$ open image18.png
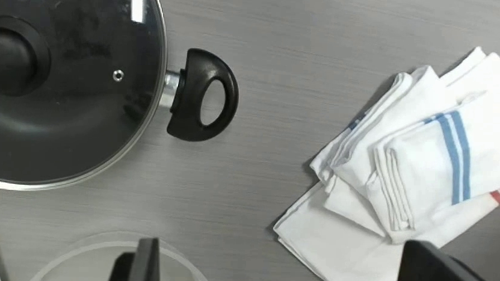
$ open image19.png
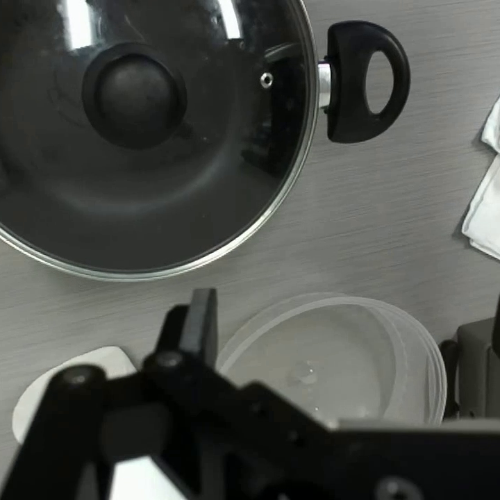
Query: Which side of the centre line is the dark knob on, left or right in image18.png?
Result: Left
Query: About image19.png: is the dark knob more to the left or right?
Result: Left
